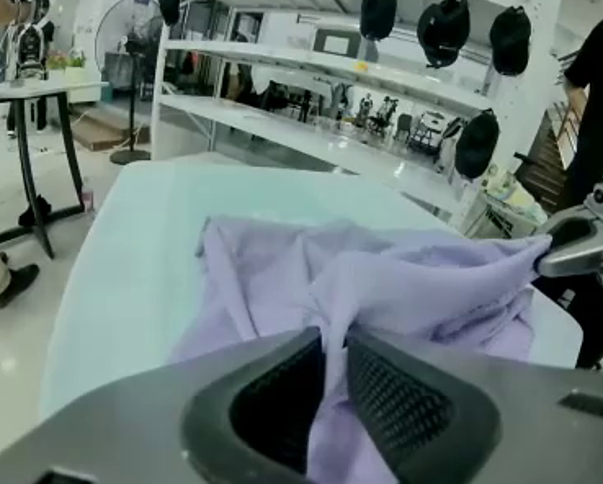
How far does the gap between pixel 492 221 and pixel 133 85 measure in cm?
312.3

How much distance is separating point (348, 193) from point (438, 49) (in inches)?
27.01

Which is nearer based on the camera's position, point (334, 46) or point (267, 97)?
point (334, 46)

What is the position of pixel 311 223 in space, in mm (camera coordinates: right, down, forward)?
(15, -29, 386)

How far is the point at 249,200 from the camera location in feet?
1.341

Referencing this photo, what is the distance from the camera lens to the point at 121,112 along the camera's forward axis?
2.700 m

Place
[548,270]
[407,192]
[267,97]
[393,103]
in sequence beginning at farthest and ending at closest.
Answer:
[393,103], [267,97], [407,192], [548,270]

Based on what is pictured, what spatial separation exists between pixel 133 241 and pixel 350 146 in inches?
48.86

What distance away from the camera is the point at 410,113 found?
16.791ft

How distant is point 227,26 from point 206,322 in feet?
7.448

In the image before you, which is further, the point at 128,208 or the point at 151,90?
the point at 151,90

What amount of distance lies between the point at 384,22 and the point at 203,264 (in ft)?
3.342

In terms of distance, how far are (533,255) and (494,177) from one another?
43.38 inches

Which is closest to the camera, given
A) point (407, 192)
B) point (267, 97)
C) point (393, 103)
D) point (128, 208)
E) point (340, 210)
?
point (128, 208)

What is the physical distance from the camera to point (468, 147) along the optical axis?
70.9cm

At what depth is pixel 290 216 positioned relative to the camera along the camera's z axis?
1.286 feet

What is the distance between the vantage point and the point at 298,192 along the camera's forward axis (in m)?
0.481

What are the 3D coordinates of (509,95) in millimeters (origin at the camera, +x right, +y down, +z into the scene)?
(737, -511, 601)

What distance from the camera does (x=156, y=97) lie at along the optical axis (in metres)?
1.398

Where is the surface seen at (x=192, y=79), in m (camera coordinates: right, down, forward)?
(-2.536, -3.529, 4.605)

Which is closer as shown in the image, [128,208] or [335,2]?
[128,208]

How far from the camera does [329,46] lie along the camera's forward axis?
0.969 meters

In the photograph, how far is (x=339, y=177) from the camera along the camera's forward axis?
617 mm
